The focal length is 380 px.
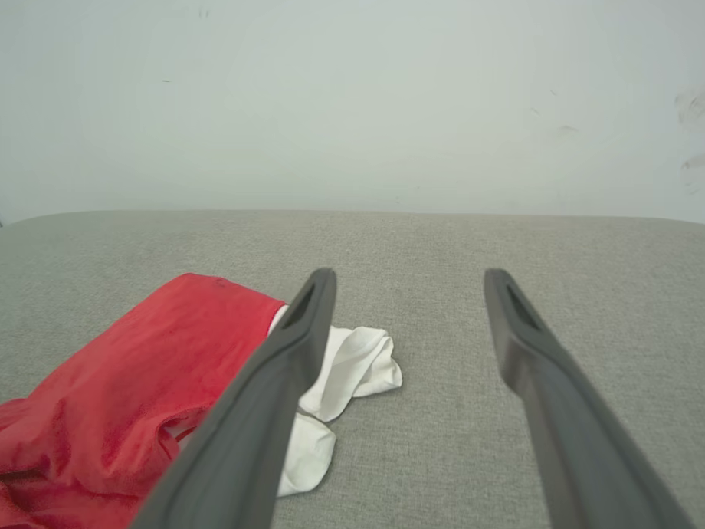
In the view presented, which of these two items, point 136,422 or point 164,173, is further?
point 164,173

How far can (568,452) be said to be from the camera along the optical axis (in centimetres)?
5.7

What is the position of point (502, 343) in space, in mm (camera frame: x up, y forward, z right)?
(-19, 84, 35)

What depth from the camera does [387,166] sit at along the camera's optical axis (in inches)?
24.99

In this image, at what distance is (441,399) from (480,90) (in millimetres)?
467

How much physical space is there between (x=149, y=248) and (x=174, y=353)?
26.8 centimetres

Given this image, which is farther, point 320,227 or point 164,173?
point 164,173

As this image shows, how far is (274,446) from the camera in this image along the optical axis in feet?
0.22

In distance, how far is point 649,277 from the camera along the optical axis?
0.32m

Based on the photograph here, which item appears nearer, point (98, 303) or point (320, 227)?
point (98, 303)

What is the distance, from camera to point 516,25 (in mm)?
471

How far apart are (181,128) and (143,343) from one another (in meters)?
0.55

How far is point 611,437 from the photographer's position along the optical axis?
0.185 feet

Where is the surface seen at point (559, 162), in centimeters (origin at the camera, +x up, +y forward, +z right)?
(16.3, 55.3, 33.0)

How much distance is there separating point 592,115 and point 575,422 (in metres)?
0.60

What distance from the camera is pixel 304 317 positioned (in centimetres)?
8.9

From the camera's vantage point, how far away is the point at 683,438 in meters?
0.20
